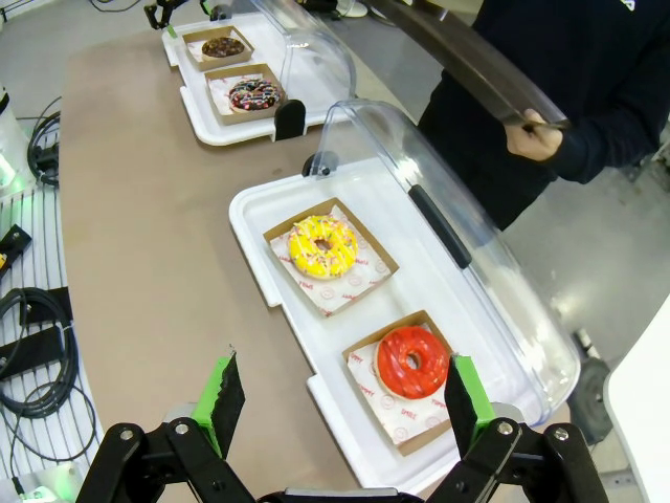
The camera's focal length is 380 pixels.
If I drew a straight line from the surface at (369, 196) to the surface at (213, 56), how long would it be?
17.9 in
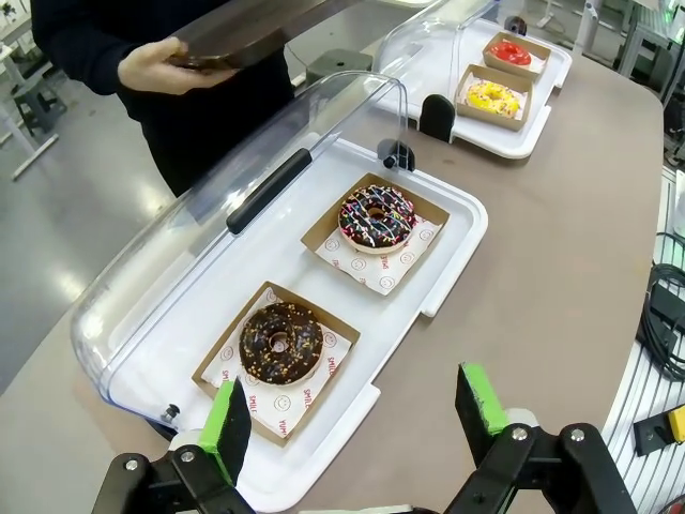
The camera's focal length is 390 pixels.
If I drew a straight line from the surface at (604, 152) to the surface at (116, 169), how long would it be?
91.0 in
